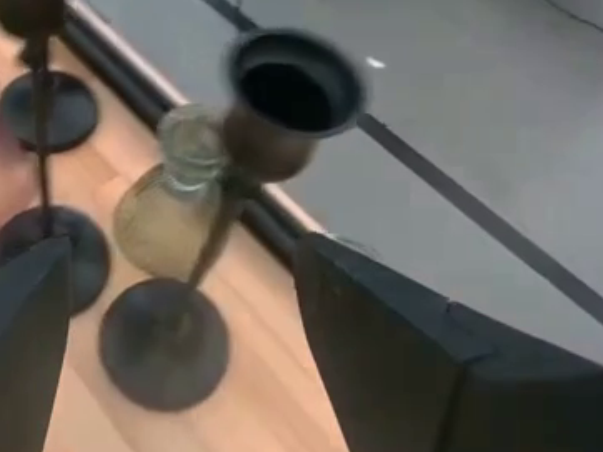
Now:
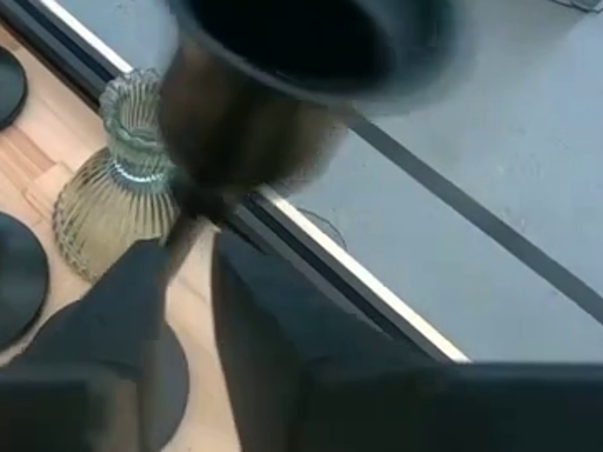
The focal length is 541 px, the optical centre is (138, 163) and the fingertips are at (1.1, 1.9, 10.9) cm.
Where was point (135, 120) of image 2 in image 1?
[185, 143]
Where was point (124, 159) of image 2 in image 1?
[175, 171]
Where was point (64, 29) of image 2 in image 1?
[127, 63]
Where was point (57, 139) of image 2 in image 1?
[121, 155]
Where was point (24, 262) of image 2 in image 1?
[92, 249]
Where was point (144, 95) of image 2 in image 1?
[192, 124]
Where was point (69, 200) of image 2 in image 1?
[129, 203]
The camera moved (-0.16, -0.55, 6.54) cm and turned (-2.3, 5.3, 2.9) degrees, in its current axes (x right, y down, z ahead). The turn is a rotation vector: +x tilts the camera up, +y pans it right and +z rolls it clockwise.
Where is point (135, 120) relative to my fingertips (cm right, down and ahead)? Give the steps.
Match in image 1: (185, 143)
Lens distortion: small
Corrected for the turn = (185, 143) rotated by (2.3, -5.3, -2.9) degrees = (133, 120)
Parallax in x = 133 - 135 = -2 px, too small to triangulate
Depth ≈ 19.2 cm
Right of the camera = (x - centre x) × depth / focal length = (135 - 138) × 19.2 / 541 = -0.1 cm
Down from the camera = (y - centre y) × depth / focal length = (120 - 163) × 19.2 / 541 = -1.5 cm
Offset = (right, down, depth) - fingertips = (-0.1, -1.5, 19.2) - (1.1, 1.9, 10.9) = (-1.2, -3.4, 8.3) cm
Would the fingertips close on that exact spot? no
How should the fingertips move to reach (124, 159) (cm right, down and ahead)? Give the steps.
Match in image 1: (175, 171)
Lens distortion: small
Corrected for the turn = (175, 171) rotated by (2.3, -5.3, -2.9) degrees = (125, 149)
Parallax in y = 149 - 159 = -10 px
Pixels from centre = 149 - 163 = -14 px
Depth = (focal length × move down - pixels from centre × move ahead) / parallax = (541 × (-0.55) - (-14) × 6.54) / (-10) = (-297.55 - (-91.56)) / (-10) = -205.99 / (-10) = 20.6 cm
Right of the camera = (x - centre x) × depth / focal length = (124 - 138) × 20.6 / 541 = -0.5 cm
Down from the camera = (y - centre y) × depth / focal length = (159 - 163) × 20.6 / 541 = -0.2 cm
Offset = (right, down, depth) - fingertips = (-0.5, -0.2, 20.6) - (1.1, 1.9, 10.9) = (-1.6, -2.1, 9.7) cm
Would the fingertips close on that exact spot? no
